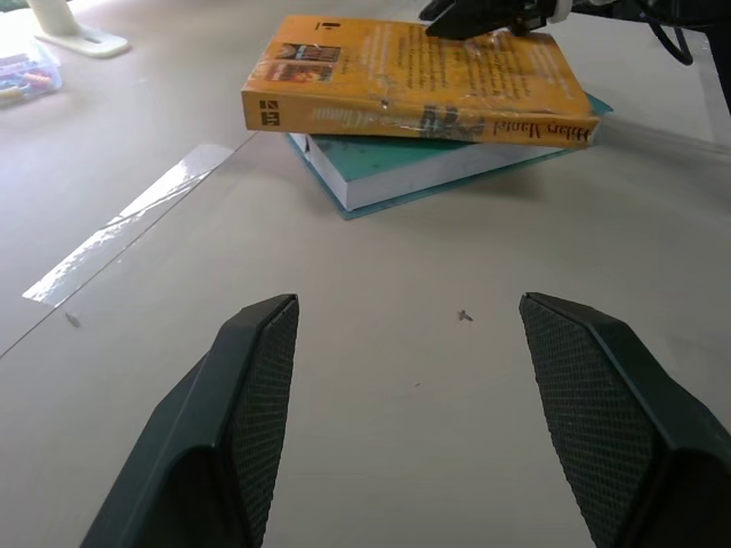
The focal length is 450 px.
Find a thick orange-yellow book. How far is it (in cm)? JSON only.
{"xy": [331, 74], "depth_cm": 31.4}
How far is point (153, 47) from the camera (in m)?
0.484
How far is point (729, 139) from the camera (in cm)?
41.9
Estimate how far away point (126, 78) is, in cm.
42.9
